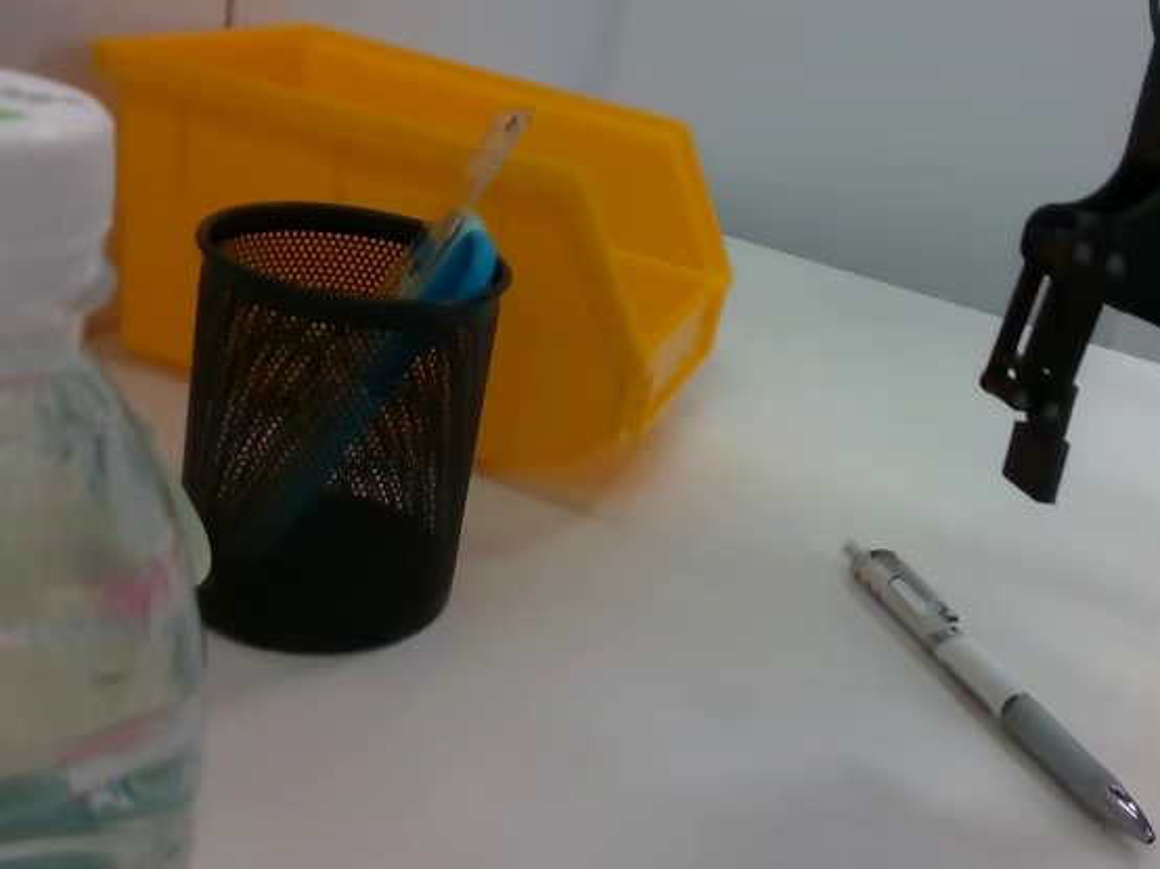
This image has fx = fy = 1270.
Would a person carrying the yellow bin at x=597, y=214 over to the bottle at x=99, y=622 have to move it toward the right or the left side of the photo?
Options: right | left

left

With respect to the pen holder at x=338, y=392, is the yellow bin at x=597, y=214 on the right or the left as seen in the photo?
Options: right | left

right

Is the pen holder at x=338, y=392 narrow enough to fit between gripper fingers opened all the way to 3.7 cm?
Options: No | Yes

No

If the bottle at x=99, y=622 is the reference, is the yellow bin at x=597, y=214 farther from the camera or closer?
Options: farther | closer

farther

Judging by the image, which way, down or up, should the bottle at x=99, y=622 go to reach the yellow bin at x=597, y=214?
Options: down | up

up

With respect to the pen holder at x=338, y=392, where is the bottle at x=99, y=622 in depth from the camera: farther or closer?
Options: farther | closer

closer

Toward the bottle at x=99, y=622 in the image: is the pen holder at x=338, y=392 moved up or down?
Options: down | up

down

